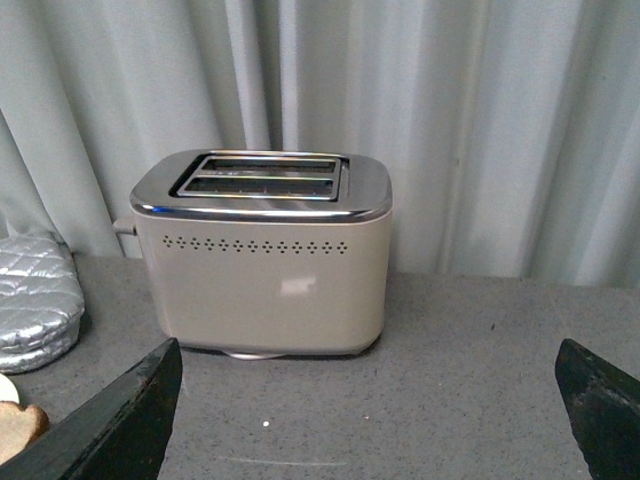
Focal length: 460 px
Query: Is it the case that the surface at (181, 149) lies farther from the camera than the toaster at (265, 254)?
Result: yes
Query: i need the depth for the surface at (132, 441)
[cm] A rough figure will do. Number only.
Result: 8
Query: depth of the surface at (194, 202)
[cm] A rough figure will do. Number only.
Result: 41
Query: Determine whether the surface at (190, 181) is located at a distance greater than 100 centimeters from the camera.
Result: no
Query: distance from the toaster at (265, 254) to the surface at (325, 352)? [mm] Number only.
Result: 134
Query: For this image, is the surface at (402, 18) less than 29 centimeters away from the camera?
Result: no
